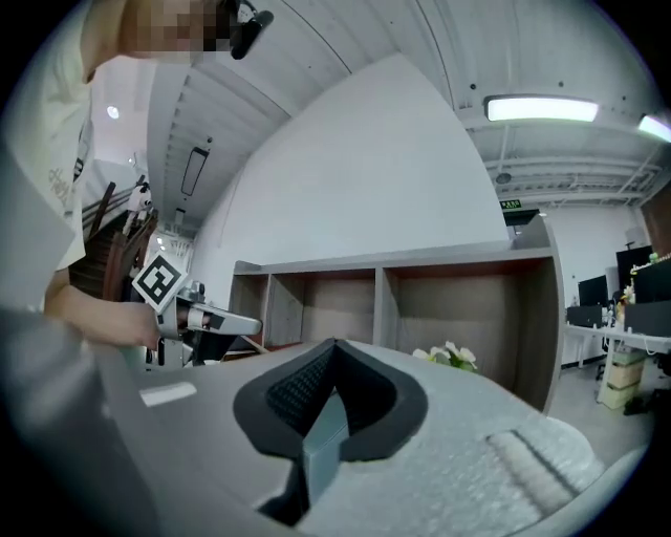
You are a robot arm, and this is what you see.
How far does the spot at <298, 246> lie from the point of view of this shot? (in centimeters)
59 cm

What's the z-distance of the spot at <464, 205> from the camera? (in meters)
0.29 m

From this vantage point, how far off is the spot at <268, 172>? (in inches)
40 in

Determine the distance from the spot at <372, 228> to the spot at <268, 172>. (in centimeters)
101 cm

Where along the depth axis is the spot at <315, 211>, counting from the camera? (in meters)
0.58 m

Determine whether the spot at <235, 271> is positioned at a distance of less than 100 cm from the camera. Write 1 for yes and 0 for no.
1

